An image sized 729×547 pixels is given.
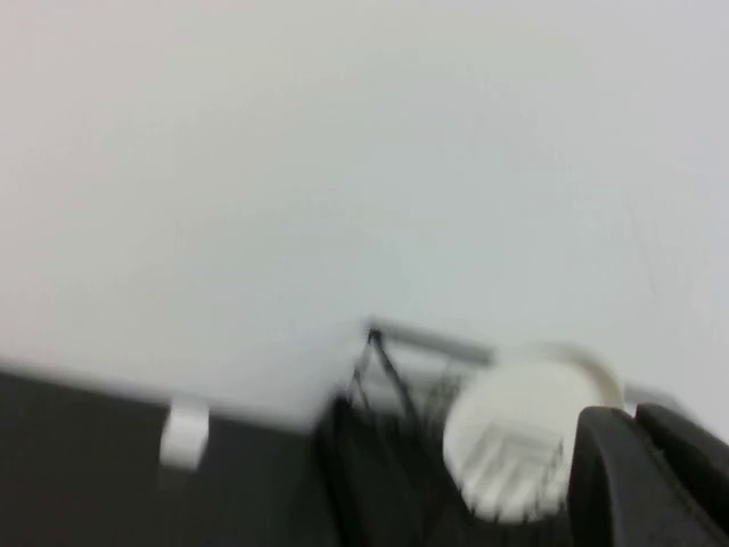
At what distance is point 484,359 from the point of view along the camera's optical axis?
80.4 centimetres

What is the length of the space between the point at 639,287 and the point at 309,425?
42.1cm

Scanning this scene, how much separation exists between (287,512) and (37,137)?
40.4cm

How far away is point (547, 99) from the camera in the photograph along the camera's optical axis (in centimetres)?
70.6

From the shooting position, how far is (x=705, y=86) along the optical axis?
2.418 feet

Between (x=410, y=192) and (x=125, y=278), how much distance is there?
30.0cm

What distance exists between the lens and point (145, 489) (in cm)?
57.7

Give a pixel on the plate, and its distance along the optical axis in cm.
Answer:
(518, 439), 69.4 cm

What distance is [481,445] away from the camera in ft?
2.283

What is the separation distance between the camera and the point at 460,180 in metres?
0.721

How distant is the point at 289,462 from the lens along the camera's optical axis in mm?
695

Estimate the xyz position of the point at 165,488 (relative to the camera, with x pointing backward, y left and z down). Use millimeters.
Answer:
(-588, 165, 175)

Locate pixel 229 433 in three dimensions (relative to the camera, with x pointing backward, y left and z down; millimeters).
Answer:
(-703, 133, 154)

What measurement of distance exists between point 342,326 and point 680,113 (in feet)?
1.409

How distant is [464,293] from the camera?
0.775 meters
